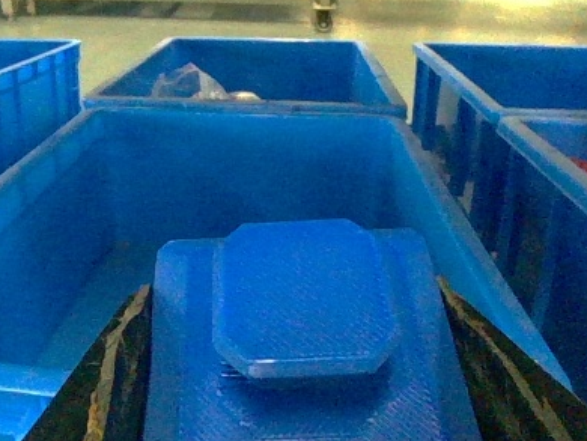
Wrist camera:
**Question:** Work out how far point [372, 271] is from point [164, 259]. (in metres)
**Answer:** 0.03 metres

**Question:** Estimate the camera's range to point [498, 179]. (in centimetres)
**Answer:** 65 centimetres

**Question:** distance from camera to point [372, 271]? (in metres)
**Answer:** 0.08 metres

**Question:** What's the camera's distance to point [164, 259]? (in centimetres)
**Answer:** 9 centimetres

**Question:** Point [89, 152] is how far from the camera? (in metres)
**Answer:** 0.58 metres

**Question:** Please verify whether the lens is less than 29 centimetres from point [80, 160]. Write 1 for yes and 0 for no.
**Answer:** 0

